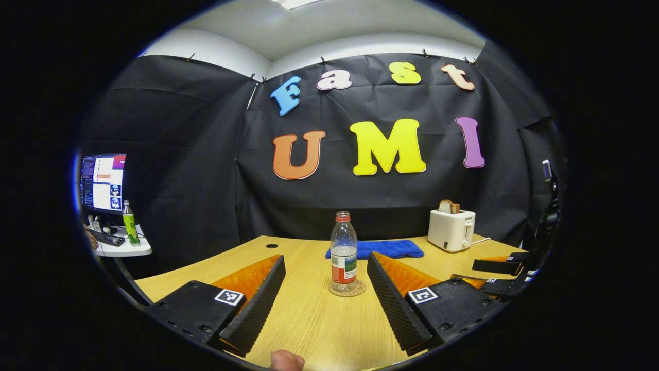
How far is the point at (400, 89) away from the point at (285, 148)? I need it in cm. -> 74.6 cm
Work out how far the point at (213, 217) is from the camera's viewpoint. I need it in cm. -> 68.8 cm
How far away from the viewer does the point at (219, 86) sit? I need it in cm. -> 69.1 cm
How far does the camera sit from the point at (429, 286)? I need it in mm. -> 67 mm
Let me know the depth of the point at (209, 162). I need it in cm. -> 69.1 cm
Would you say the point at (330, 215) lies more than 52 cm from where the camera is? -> yes
